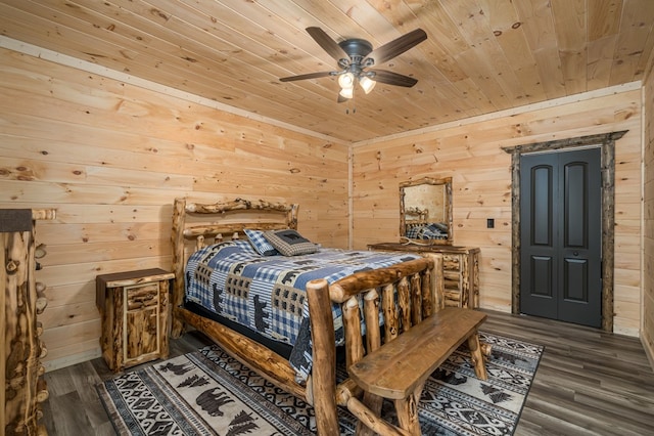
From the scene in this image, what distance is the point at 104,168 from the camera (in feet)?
8.90

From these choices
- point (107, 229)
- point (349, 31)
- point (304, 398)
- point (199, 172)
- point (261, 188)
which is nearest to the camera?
point (304, 398)

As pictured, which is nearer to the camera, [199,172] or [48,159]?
[48,159]

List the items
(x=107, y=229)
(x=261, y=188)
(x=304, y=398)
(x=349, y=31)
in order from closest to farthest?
(x=304, y=398) → (x=349, y=31) → (x=107, y=229) → (x=261, y=188)

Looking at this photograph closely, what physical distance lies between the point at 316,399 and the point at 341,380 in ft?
2.38

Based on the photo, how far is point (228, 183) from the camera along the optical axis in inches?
143

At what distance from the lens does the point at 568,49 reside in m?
2.40

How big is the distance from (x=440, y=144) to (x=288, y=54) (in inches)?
106

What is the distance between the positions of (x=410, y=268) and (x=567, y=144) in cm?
267

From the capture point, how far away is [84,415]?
74.0 inches

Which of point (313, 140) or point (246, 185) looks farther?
point (313, 140)

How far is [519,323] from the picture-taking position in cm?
342

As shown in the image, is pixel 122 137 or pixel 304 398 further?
pixel 122 137

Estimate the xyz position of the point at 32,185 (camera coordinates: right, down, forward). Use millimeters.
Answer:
(-2297, -251, 2369)

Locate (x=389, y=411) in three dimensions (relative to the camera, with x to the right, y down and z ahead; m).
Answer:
(0.39, 1.21, 1.90)

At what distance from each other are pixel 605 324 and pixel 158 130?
5.00 meters

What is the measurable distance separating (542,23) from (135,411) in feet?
12.1

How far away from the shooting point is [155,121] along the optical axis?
302cm

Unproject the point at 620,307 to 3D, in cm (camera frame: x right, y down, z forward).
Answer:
(301, 92, 312)

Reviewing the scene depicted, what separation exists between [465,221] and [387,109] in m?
1.84

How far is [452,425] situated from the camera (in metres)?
1.77

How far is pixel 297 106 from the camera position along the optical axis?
144 inches

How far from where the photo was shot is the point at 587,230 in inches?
130
